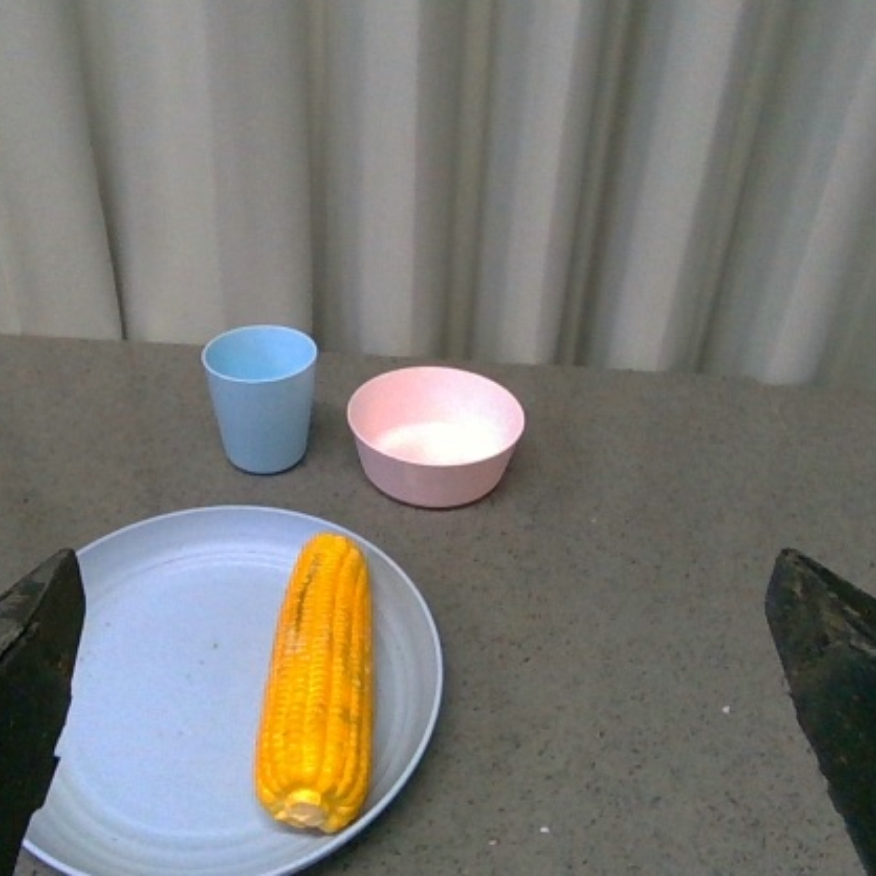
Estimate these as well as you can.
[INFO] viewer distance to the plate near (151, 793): 14 in
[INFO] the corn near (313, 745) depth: 13 in
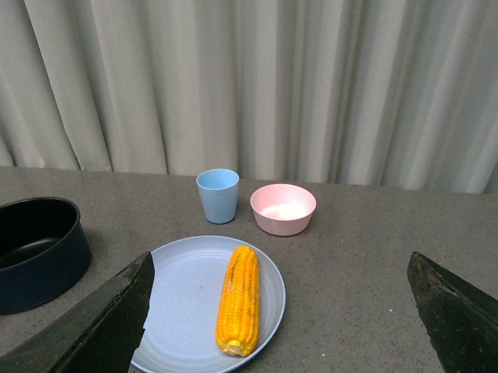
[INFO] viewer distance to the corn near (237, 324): 13 in
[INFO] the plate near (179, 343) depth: 14 in
